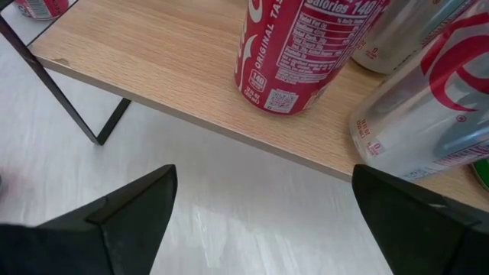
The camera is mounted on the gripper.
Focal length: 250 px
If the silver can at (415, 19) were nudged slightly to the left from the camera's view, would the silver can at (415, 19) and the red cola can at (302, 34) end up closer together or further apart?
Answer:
closer together
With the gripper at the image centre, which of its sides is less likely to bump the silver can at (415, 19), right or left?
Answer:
left
